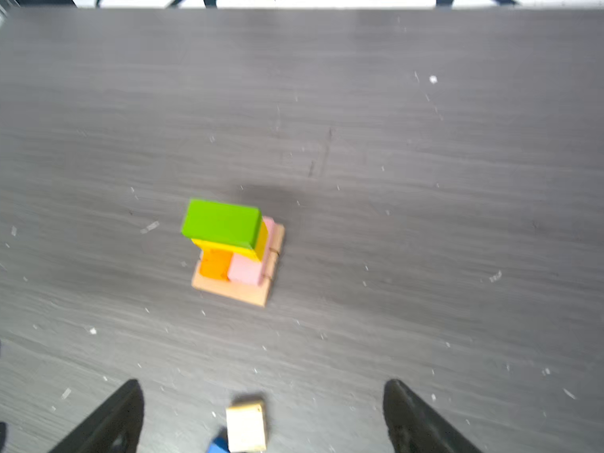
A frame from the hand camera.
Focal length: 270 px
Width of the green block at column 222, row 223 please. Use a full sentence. The green block at column 222, row 223 has a width of 3.0 centimetres.
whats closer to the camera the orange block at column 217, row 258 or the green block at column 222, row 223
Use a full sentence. Between the orange block at column 217, row 258 and the green block at column 222, row 223, the one that comes first in depth is the green block.
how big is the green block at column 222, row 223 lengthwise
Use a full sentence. The real-world length of the green block at column 222, row 223 comes to approximately 6.2 centimetres.
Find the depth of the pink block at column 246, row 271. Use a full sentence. In this image, the depth of the pink block at column 246, row 271 is roughly 24.1 centimetres.
